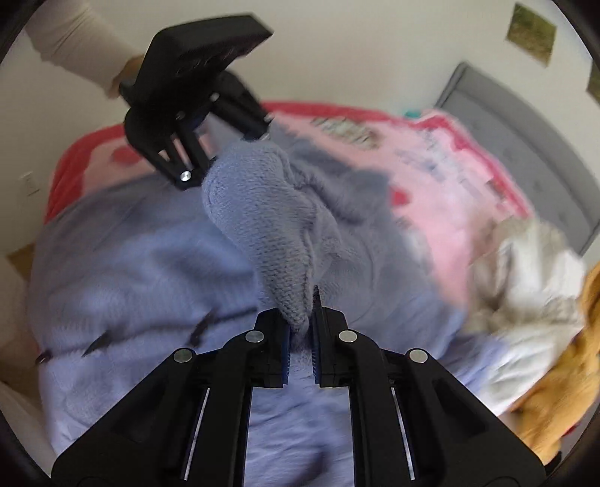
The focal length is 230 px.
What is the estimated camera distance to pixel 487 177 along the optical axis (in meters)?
0.855

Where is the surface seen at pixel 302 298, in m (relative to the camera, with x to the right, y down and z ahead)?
(0.002, 0.027, 0.098)

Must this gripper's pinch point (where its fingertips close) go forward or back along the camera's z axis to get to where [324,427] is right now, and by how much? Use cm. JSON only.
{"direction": "forward", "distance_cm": 3.0}

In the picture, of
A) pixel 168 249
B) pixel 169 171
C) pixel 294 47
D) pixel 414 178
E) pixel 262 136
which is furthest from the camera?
pixel 294 47

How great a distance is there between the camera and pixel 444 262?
371 mm

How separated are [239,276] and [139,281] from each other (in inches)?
4.79

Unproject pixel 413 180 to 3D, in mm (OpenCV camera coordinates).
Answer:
(298, -146, 530)

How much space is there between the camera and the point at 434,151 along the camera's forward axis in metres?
0.782

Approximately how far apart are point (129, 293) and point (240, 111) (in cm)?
22.7

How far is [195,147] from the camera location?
6.10 inches

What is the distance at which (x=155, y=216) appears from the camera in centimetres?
27.0

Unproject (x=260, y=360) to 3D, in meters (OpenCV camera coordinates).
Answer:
(-0.014, 0.045, 0.074)

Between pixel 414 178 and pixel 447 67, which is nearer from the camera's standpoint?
pixel 414 178

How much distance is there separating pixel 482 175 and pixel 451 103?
0.769 metres

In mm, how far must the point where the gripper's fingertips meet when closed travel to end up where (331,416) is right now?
143

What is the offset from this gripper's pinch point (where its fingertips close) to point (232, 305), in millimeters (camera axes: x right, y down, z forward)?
(-68, 34, 90)

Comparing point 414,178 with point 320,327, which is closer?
point 320,327

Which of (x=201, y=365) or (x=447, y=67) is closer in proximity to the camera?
(x=201, y=365)

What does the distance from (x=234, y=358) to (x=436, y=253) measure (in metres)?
0.424

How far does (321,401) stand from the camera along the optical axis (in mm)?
173

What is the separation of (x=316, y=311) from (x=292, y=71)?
0.927m

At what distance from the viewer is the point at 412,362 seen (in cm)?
6.1

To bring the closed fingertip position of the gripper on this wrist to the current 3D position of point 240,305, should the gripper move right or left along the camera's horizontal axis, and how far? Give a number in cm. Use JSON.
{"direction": "left", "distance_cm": 6.0}

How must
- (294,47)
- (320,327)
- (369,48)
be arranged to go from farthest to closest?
(369,48), (294,47), (320,327)

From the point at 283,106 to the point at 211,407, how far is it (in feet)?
2.364

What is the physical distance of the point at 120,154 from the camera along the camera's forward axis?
348 mm

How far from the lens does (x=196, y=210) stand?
286 millimetres
